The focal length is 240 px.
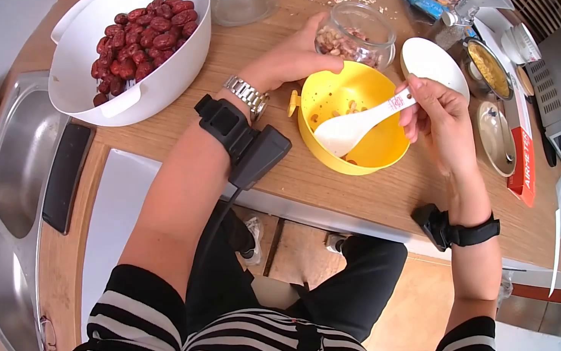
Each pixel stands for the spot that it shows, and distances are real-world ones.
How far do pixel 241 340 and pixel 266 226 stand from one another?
2.592ft

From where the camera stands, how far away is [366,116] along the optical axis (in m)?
0.223

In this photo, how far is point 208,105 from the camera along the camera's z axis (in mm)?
214

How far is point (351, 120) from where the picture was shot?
232mm

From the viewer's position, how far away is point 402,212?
266 mm

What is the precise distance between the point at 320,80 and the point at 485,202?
0.240m

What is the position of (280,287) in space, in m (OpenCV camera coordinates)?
(0.003, 0.285, 0.552)

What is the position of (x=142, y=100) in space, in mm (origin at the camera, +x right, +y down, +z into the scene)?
(-133, -75, 191)

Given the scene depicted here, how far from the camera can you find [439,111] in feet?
0.553

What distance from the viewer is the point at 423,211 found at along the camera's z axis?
25.0 cm

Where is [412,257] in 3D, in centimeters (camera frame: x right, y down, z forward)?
(74.1, 44.7, 109.5)

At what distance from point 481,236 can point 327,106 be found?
0.244 meters

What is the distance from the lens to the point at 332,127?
0.794ft

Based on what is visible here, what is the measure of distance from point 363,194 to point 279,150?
0.116 metres

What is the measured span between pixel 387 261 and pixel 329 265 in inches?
19.96

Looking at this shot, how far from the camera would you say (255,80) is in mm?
213

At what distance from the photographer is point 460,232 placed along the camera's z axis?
0.665 feet
